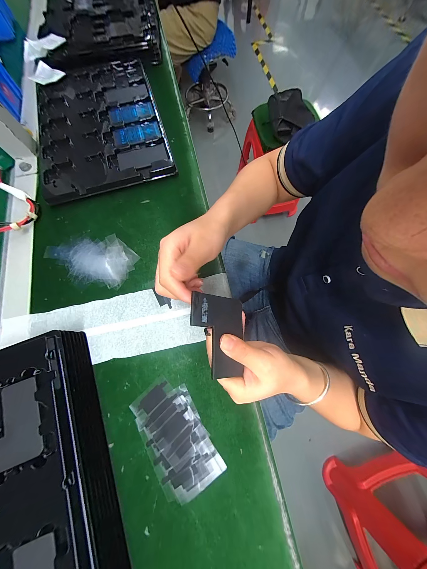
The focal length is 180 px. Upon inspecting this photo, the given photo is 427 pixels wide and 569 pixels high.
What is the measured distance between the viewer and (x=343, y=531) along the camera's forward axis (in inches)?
32.27

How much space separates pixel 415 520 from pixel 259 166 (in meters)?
1.514

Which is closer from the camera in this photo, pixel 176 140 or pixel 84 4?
pixel 176 140

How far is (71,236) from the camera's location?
0.306 metres

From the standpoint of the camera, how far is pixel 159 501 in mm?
212

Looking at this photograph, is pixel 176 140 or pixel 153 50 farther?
pixel 153 50

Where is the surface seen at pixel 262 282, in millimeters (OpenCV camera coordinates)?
(135, -6, 504)

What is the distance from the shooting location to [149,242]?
30.4 centimetres

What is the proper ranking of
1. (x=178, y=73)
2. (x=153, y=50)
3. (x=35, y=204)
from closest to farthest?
(x=35, y=204) < (x=153, y=50) < (x=178, y=73)

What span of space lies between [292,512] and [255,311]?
4.120 feet

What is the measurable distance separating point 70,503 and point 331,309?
1.145ft

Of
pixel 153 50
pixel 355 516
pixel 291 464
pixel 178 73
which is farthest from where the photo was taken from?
pixel 178 73

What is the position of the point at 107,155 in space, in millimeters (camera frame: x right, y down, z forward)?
(-188, -229, 326)

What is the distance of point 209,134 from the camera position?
4.360 feet

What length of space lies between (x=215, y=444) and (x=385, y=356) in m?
0.216

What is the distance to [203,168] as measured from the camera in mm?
1438

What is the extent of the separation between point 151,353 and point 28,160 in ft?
1.419

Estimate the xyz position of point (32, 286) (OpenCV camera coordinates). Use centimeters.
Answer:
(-28.2, 0.3, 28.5)

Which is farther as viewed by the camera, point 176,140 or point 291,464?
point 291,464

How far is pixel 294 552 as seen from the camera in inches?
7.75

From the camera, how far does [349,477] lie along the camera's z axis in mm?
737

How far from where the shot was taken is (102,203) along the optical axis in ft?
1.059

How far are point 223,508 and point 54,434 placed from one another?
0.204m
